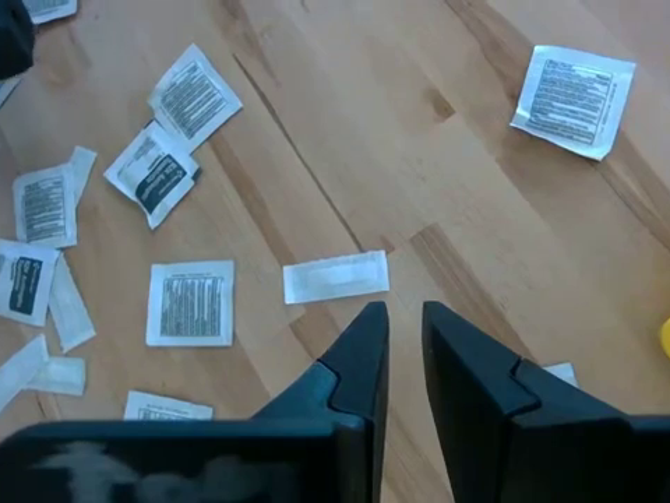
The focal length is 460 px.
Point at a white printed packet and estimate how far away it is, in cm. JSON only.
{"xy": [575, 90], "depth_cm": 23.6}
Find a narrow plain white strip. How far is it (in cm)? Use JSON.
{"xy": [2, 386], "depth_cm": 29.7}
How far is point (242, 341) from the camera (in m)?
0.262
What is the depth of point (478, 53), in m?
0.254
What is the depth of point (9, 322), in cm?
30.3
